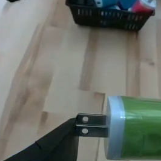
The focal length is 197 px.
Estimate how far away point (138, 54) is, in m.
0.358
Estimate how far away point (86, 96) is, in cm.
30.3
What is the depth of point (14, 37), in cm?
34.6
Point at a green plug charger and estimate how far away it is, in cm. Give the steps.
Pixel: (146, 130)
Opposite edges: (142, 159), (143, 98)
Size in pixels = √((143 − 142)² + (159 − 98)²) = 61 px
Actual size ≈ 2.9 cm
Depth = focal length × actual size ÷ size in pixels = 197 × 2.9 ÷ 61 = 9.4 cm
